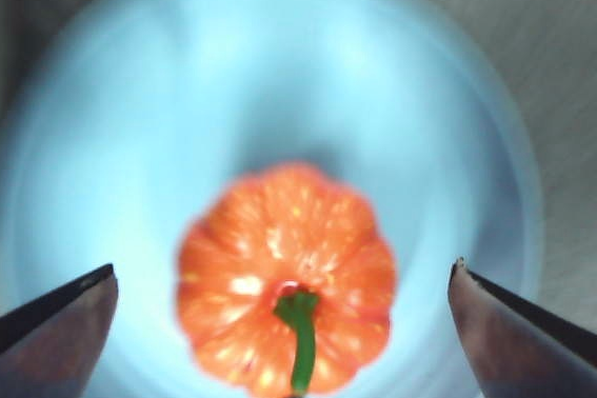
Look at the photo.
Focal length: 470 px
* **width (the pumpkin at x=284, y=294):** 7.0cm
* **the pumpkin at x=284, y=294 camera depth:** 14.3cm
